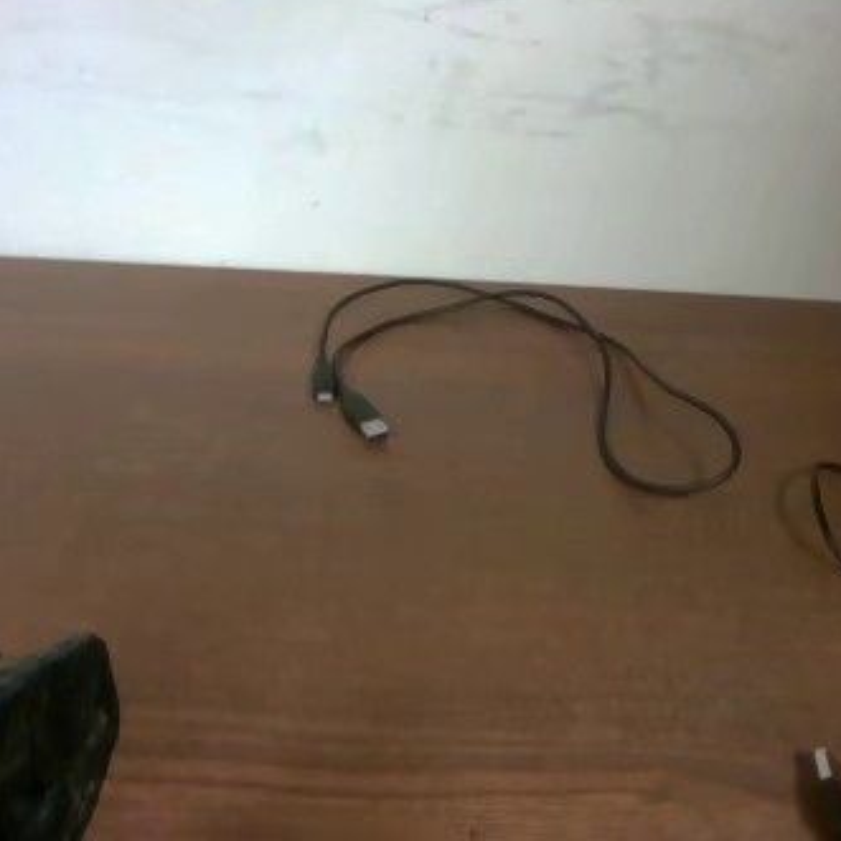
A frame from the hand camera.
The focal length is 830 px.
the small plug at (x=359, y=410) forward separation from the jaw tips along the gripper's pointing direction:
32.7cm
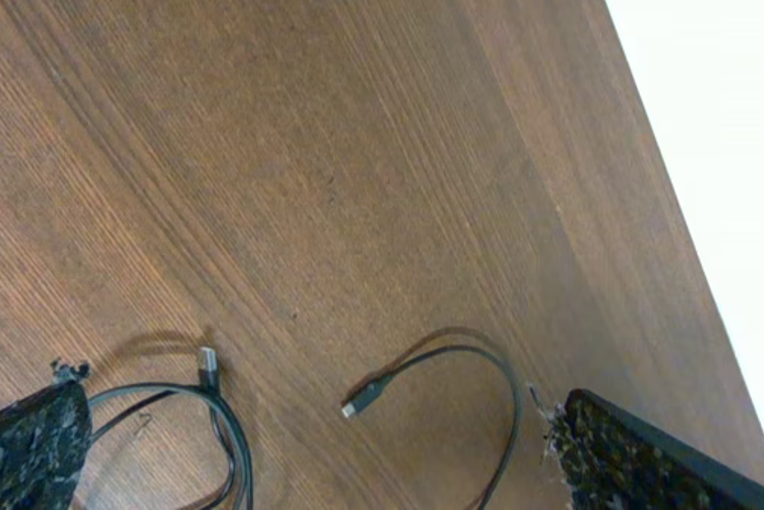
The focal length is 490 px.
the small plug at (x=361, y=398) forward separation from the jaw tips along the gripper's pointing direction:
18.4cm
